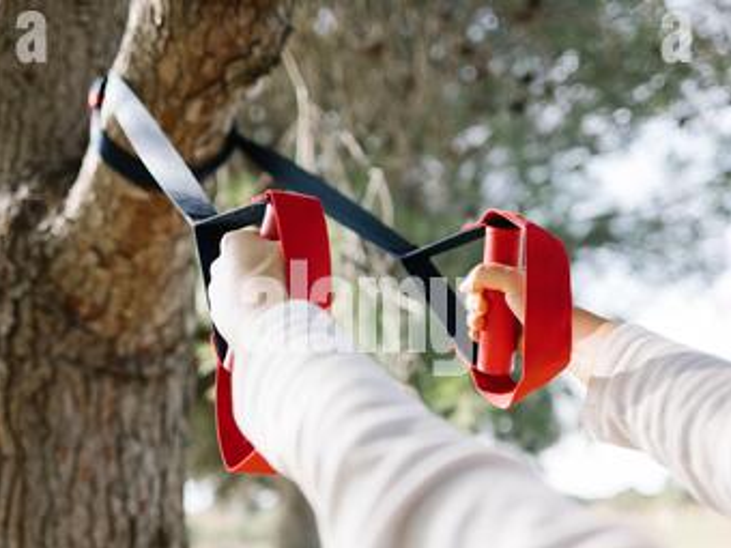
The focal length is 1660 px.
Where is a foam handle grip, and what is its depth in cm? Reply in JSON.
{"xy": [497, 308], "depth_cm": 137.4}
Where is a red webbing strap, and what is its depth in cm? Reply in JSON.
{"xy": [302, 284], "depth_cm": 116.0}
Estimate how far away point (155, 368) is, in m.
2.032
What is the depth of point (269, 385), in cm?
97.9
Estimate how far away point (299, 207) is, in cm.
119.5
